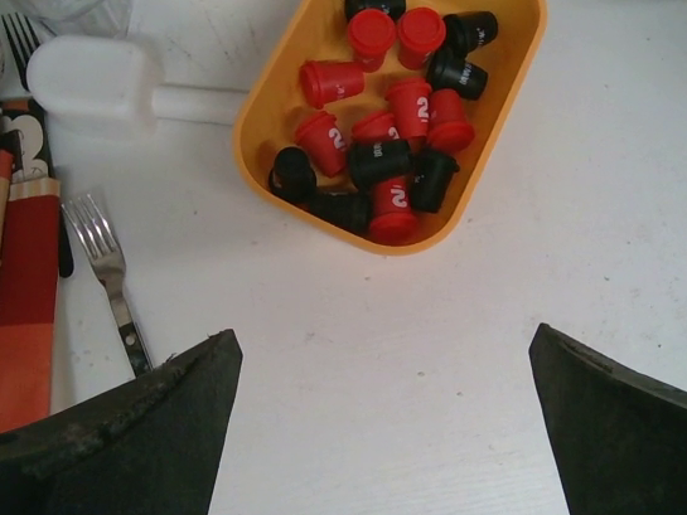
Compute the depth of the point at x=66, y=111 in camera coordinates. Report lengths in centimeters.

35.8 centimeters

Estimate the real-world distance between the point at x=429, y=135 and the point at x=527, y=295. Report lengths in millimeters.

144 millimeters

